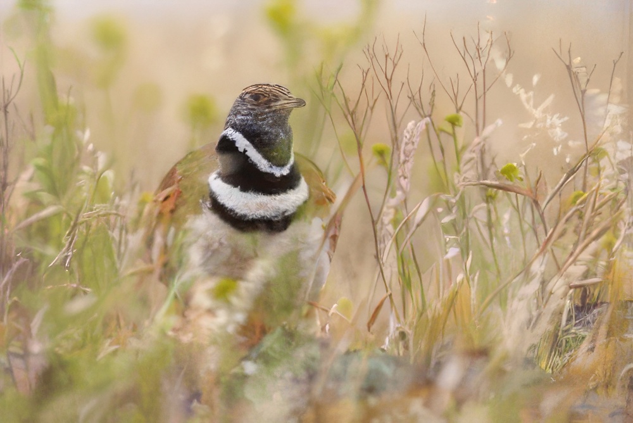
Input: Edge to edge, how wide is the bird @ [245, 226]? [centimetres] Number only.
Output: 17.3
